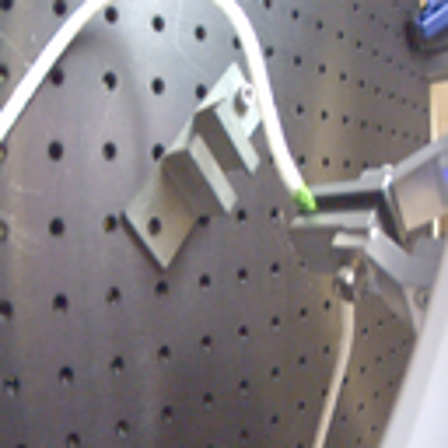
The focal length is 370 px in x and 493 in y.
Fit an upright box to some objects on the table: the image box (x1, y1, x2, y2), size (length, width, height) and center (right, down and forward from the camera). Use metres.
metal bracket: [126, 63, 259, 270], [0.084, 0.030, 0.028], [-0.006, -0.024, 0.170] m

